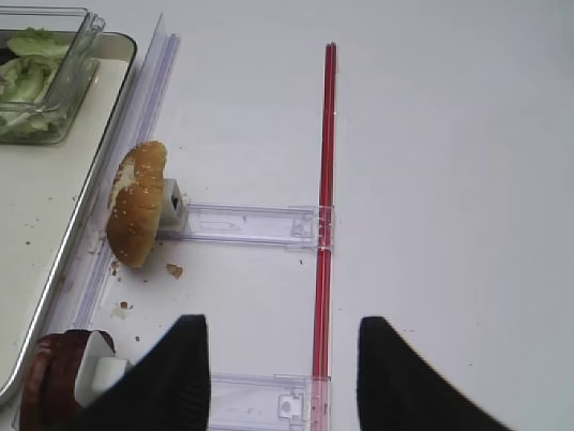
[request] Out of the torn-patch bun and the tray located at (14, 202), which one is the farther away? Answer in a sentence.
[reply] The tray sits farther back.
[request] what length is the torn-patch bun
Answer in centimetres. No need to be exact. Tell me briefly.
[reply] Looks like 8 centimeters.
